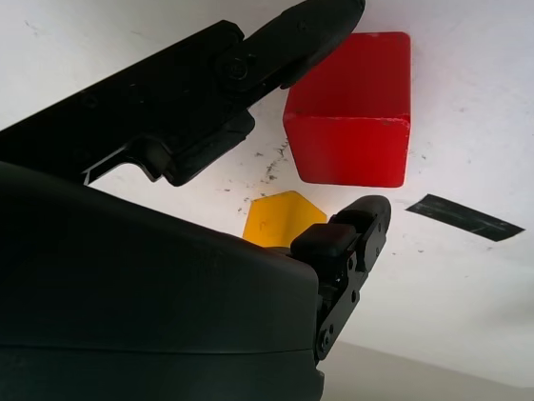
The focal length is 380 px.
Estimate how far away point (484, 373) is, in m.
0.79
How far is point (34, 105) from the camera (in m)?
0.27
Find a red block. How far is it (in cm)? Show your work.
Location: (351, 106)
Edges: (285, 109), (410, 109)
Size in the image = 410 - 285 = 125 px
Real size: about 4.7 cm
Depth = focal length * real size / size in the image = 380 * 4.7 / 125 = 14.3 cm
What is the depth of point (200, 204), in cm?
35.1
